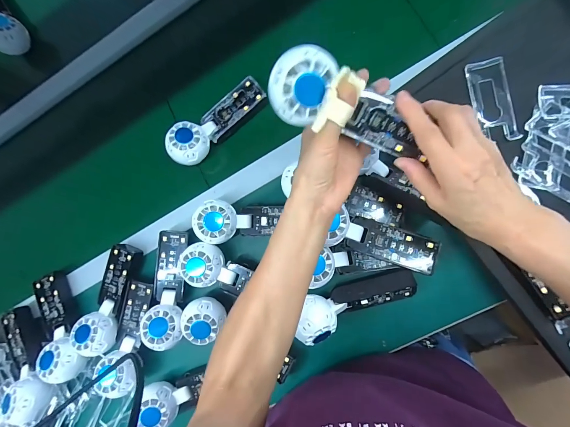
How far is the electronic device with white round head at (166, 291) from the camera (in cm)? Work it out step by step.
Opposite edges: (167, 230), (160, 351)
Real span ≈ 17.8 cm
Span in pixels = sqrt((167 - 160)^2 + (351 - 230)^2) = 121 px
Focal length ≈ 280 px
Depth = focal length * real span / span in pixels = 280 * 17.8 / 121 = 41.2 cm
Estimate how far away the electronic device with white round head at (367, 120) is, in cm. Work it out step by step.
Opposite edges: (270, 104), (421, 150)
Real span ≈ 14.5 cm
Span in pixels = sqrt((421 - 270)^2 + (150 - 104)^2) = 158 px
Depth = focal length * real span / span in pixels = 280 * 14.5 / 158 = 25.7 cm
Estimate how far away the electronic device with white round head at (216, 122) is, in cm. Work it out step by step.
Opposite edges: (172, 159), (254, 78)
Real span ≈ 17.2 cm
Span in pixels = sqrt((254 - 172)^2 + (159 - 78)^2) = 115 px
Depth = focal length * real span / span in pixels = 280 * 17.2 / 115 = 41.9 cm
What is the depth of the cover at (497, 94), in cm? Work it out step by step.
Opposite edges: (487, 59), (509, 141)
Real span ≈ 10.7 cm
Span in pixels = sqrt((509 - 487)^2 + (141 - 59)^2) = 85 px
Depth = focal length * real span / span in pixels = 280 * 10.7 / 85 = 35.2 cm
